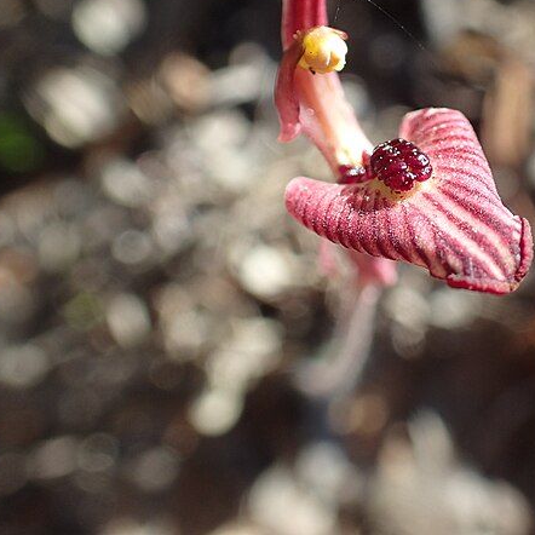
### What depth does the camera see the pink orchid flower at (395, 176) at? Roughly is fine. Use a full sentence.
Measured from the camera, the pink orchid flower at (395, 176) is 7 cm away.

### Which object, the spot at (72, 288) or the pink petal at (430, 213), has more distance to the camera? Use a full sentence.
Between the spot at (72, 288) and the pink petal at (430, 213), the more distant from the lens is the spot at (72, 288).

### distance camera the dark red callus at (400, 165)
Roughly is fine. Use a full sentence.
The camera sees the dark red callus at (400, 165) at a depth of 7 cm.

### I'd like the distance from the camera to the spot at (17, 370). Roughly is fine. Use a full sentence.
The depth of the spot at (17, 370) is 10 cm.

### Is it more than 5.2 cm from the camera to the spot at (349, 355)?
Yes.

### Q: distance between the dark red callus at (400, 165) and the spot at (180, 130)? Roughly is fine. Use a full sentence.
Going straight from the dark red callus at (400, 165) to the spot at (180, 130) covers 4 cm.

### Estimate the distance between the camera and the spot at (180, 130). Roughly is fine. Use a full sentence.
The spot at (180, 130) is at a depth of 10 cm.

